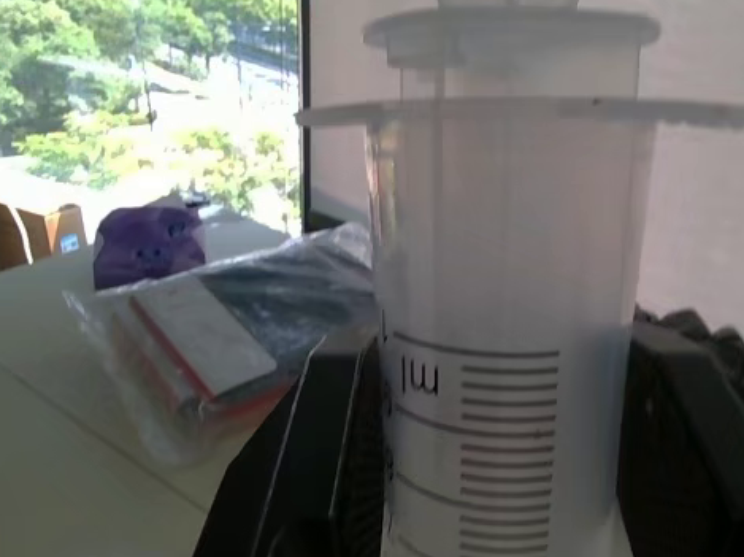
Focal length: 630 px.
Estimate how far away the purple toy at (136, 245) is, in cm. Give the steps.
Physical size ≈ 9.8 cm
Edge pixels: (96, 251), (199, 236)
Size in pixels = √((199 - 96)² + (251 - 236)²) = 104 px
Distance = focal length · physical size / size in pixels = 630 · 9.8 / 104 = 59.4 cm
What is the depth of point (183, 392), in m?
0.447
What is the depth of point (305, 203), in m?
0.873
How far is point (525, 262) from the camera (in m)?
0.073
